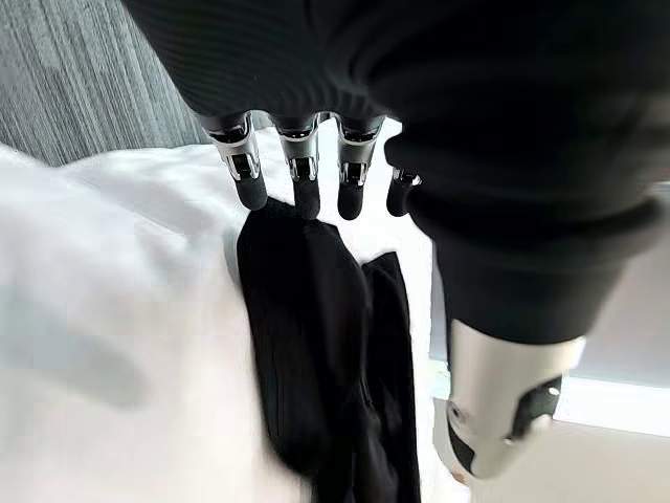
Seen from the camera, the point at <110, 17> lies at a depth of 55 centimetres.
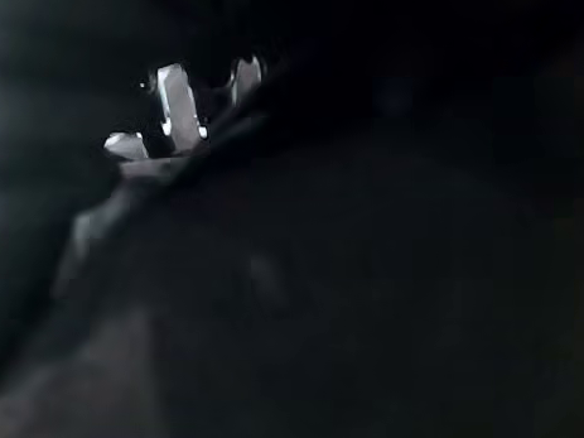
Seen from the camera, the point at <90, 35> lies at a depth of 7 centimetres.
